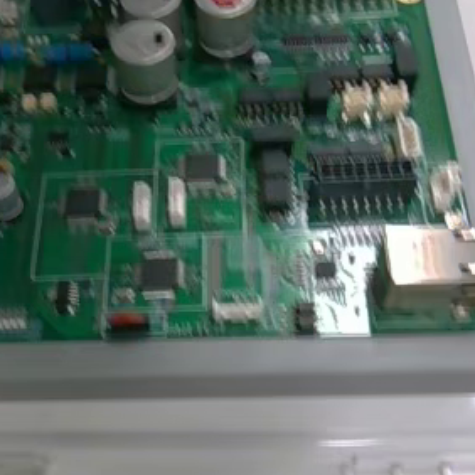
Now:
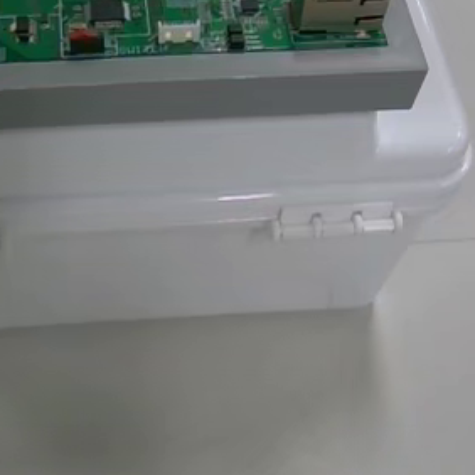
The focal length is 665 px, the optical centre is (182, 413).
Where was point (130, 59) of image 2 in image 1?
[178, 343]
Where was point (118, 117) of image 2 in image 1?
[164, 396]
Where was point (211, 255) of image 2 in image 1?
[276, 470]
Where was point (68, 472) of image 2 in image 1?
out of view
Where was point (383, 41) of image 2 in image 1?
out of view
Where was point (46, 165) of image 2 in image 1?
[89, 413]
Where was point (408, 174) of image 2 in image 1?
out of view
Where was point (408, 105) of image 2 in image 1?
out of view
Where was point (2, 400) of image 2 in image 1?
out of view
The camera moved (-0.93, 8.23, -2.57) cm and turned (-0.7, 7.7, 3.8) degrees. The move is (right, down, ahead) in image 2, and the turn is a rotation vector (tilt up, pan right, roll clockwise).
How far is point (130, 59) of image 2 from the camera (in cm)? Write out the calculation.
Same point in image 1: (178, 343)
Lens distortion: small
Corrected for the turn = (178, 343) rotated by (0.7, -7.7, -3.8) degrees = (83, 337)
Disparity in y = 337 - 59 = 278 px
Pixels from centre = 337 - 413 = -76 px
Depth = (focal length · move down - pixels from centre · move ahead) / disparity = (665 · 8.23 - (-76) · (-2.57)) / 278 = (5472.95 - 195.32) / 278 = 5277.63 / 278 = 19.0 cm
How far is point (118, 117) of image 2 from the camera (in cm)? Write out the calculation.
Same point in image 1: (164, 396)
Lens distortion: small
Corrected for the turn = (164, 396) rotated by (0.7, -7.7, -3.8) degrees = (72, 392)
Disparity in y = 392 - 117 = 275 px
Pixels from centre = 392 - 413 = -21 px
Depth = (focal length · move down - pixels from centre · move ahead) / disparity = (665 · 8.23 - (-21) · (-2.57)) / 275 = (5472.95 - 53.97) / 275 = 5418.98 / 275 = 19.7 cm
